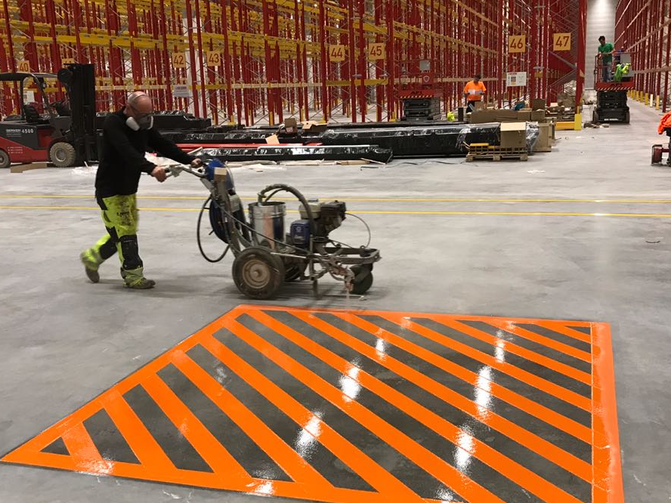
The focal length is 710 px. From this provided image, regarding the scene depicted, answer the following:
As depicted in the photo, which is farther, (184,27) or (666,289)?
(184,27)

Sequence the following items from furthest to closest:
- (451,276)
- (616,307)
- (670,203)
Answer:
1. (670,203)
2. (451,276)
3. (616,307)

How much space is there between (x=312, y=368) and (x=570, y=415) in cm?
157

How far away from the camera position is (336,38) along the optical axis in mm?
34076

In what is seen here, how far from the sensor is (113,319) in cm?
556

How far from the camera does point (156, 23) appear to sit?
98.4 ft

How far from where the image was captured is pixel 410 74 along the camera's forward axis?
25987 mm

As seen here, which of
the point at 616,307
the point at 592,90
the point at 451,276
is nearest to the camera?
the point at 616,307

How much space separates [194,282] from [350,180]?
22.9ft

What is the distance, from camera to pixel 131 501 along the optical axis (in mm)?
3011

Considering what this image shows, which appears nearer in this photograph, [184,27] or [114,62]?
[114,62]

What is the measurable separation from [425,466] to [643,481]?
3.09ft

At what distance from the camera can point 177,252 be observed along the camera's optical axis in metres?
7.81

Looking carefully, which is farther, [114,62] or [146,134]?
[114,62]

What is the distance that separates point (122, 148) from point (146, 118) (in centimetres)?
38

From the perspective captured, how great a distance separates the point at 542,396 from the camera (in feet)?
12.9

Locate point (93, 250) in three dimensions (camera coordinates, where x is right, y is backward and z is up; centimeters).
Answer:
(-223, -653, 1)

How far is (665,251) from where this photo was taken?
7070 millimetres

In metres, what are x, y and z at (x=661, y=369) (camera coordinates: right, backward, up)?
(1.96, -4.22, -0.71)

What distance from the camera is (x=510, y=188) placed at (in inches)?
457

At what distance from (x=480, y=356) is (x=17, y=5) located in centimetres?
3161

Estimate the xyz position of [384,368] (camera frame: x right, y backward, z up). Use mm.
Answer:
(310, -4399, -733)

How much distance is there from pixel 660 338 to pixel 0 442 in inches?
161
